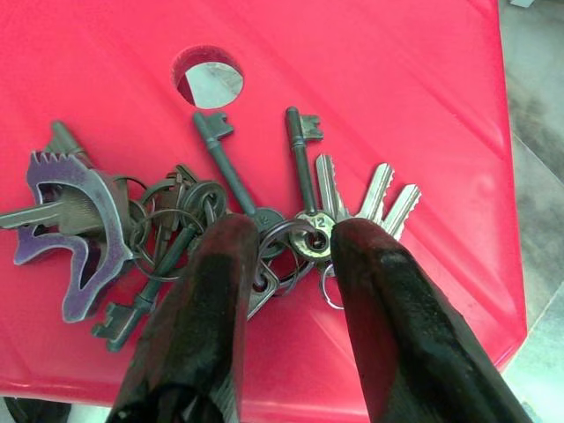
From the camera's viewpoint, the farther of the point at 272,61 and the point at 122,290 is the point at 272,61.
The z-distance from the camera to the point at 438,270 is 131 mm.
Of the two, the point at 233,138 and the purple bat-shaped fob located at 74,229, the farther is the point at 233,138.
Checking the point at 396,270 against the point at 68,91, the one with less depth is the point at 396,270.
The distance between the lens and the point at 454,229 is 134 mm.
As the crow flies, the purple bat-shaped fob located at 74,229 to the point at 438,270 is 130 mm.
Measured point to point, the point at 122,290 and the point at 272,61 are 113 mm apart.
